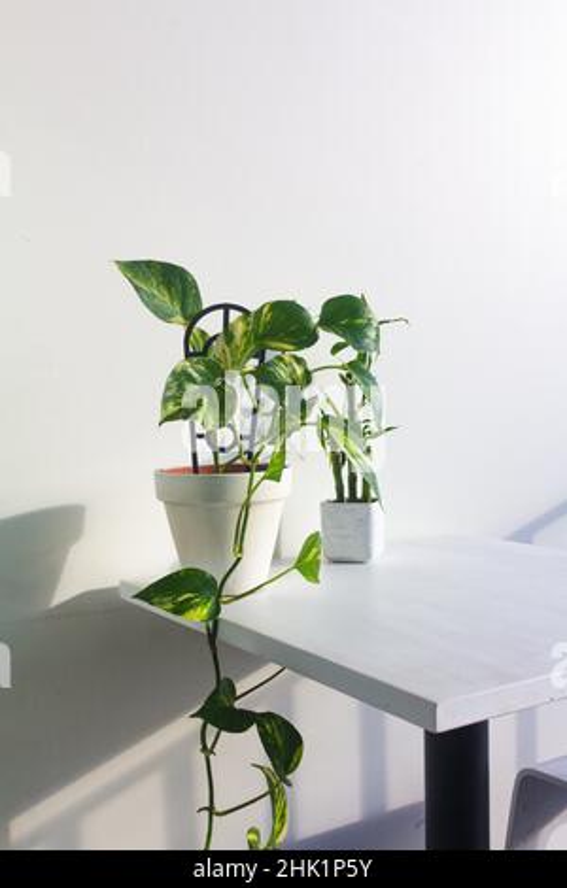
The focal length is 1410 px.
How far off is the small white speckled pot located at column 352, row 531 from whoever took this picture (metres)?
1.70 metres
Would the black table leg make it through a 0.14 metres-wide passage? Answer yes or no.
yes
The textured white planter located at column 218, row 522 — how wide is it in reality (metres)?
0.15 metres
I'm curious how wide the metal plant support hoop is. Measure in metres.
0.09 metres
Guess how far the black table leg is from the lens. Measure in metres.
1.48 metres
